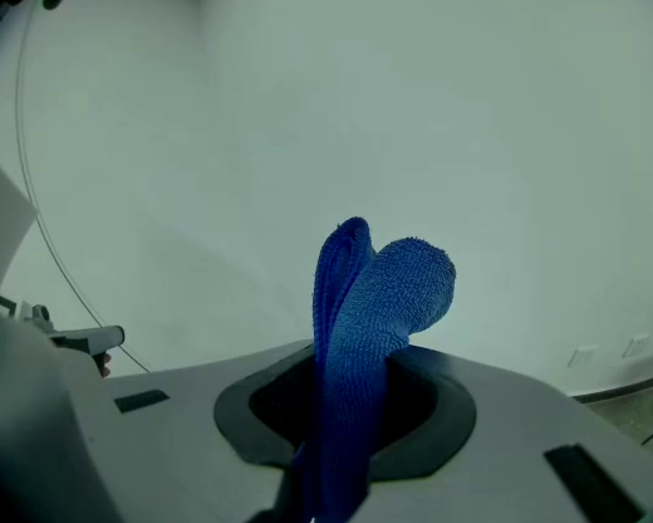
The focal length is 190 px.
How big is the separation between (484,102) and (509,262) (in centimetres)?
33.0

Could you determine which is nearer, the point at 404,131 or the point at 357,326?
the point at 357,326

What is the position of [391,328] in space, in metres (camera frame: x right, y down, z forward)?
(0.026, 0.028, 0.074)

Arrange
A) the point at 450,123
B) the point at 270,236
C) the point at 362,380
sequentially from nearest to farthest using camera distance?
1. the point at 362,380
2. the point at 450,123
3. the point at 270,236

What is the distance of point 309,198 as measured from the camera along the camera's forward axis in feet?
1.297

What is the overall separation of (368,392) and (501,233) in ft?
1.353

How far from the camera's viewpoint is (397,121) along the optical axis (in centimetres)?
29.4

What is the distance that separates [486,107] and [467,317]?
1.457 ft

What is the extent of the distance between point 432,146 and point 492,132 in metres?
0.129

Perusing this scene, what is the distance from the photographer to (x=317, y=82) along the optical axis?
318 millimetres

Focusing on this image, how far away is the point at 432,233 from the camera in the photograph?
1.088ft

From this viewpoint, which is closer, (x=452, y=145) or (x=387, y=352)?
(x=387, y=352)

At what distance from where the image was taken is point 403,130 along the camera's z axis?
295 millimetres

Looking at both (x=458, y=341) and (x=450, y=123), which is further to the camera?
(x=458, y=341)

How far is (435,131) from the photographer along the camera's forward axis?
27.7cm

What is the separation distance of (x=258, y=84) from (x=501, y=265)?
0.720 meters

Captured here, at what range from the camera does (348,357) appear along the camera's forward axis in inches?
2.81

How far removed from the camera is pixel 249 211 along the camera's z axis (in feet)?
1.496

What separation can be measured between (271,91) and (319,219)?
34.4cm

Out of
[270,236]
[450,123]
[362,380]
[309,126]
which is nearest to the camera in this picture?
[362,380]

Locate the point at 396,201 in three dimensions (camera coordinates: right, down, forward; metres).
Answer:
(0.134, -0.116, 0.341)

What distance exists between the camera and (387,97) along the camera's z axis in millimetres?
284

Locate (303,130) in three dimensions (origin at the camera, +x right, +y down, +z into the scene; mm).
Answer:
(-57, -282, 358)
